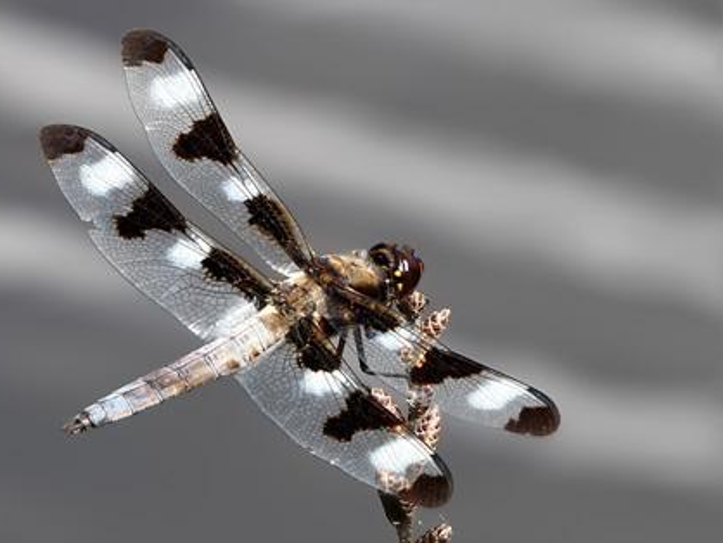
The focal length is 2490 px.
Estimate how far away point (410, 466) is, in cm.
23.8
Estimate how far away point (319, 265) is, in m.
0.266
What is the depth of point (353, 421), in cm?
25.9
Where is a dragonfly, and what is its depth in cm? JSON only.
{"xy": [279, 305], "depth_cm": 27.1}
